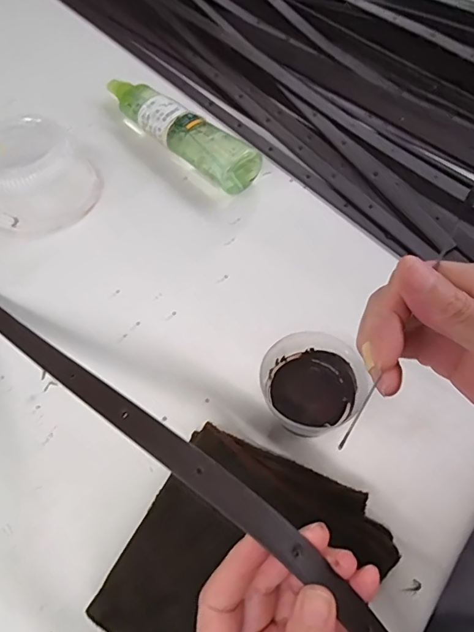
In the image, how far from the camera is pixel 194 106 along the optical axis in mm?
522

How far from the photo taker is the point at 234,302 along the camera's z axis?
1.237ft

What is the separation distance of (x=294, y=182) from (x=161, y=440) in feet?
1.036

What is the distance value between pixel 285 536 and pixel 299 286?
21.8 centimetres

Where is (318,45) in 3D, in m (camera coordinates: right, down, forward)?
(0.100, -0.335, 0.570)

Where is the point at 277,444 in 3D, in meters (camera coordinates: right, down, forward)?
(0.027, 0.087, 0.312)

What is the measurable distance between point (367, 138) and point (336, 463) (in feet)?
1.082

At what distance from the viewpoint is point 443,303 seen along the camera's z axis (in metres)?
0.190

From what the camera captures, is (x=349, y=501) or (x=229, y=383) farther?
(x=229, y=383)

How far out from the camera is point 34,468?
1.027 ft

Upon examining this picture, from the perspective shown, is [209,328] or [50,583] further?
[209,328]

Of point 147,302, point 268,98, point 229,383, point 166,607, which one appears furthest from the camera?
point 268,98

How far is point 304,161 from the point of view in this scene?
0.466 m

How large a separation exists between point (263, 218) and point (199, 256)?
0.239 ft

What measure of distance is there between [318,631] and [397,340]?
0.125m

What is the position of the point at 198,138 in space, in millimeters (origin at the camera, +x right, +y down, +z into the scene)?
(-36, -169, 439)

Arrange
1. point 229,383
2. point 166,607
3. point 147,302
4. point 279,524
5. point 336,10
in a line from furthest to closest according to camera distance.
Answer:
point 336,10, point 147,302, point 229,383, point 166,607, point 279,524

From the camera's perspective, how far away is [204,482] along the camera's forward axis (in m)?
0.208

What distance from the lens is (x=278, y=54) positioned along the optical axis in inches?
22.47

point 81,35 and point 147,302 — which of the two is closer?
point 147,302

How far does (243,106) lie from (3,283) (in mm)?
315

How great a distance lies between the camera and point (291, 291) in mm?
380

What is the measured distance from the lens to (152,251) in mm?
410
